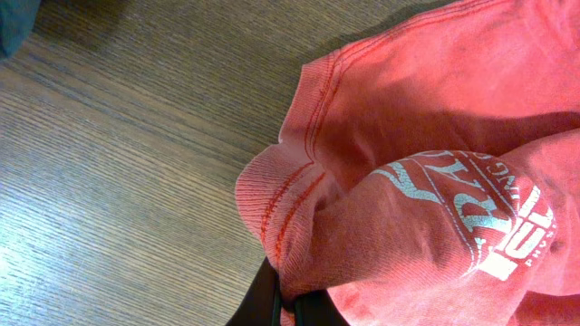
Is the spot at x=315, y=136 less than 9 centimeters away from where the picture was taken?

nope

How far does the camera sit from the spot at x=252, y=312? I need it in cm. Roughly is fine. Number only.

6

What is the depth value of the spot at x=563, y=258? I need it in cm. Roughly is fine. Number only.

18

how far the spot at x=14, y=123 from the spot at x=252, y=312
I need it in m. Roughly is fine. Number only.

0.19

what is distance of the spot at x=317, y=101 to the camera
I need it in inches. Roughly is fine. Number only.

7

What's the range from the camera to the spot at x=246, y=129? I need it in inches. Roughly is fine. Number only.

7

